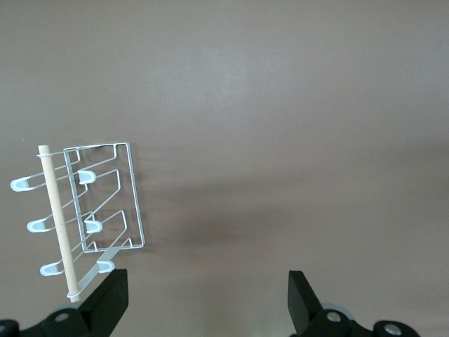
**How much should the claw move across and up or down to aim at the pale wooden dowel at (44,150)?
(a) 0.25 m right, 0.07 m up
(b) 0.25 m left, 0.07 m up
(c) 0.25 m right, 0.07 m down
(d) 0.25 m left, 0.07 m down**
(b) 0.25 m left, 0.07 m up

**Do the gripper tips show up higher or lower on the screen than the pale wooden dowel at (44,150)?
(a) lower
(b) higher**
(a) lower

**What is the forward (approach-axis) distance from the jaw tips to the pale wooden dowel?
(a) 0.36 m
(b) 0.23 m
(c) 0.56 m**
(b) 0.23 m

